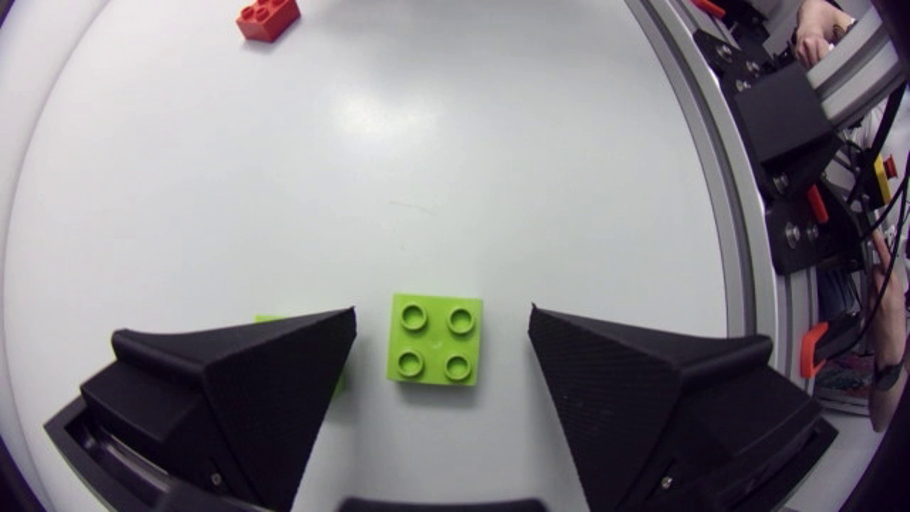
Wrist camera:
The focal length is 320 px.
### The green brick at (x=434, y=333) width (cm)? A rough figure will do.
3 cm.

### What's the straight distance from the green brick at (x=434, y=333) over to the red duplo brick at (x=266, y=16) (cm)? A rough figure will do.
20 cm.

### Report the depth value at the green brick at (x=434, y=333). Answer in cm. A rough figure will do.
11 cm.

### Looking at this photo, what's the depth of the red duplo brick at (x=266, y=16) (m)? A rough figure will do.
0.15 m.

